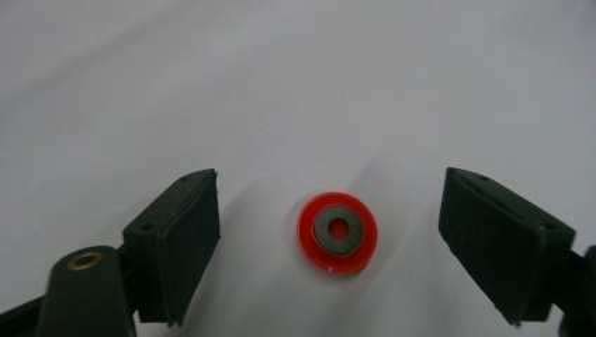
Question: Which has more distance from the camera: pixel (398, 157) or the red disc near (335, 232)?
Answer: Pixel (398, 157) is further.

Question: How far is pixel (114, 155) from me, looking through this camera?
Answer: Roughly 12.0 centimeters from the viewpoint.

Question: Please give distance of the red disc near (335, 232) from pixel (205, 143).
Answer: Roughly 6.4 centimeters in a straight line.

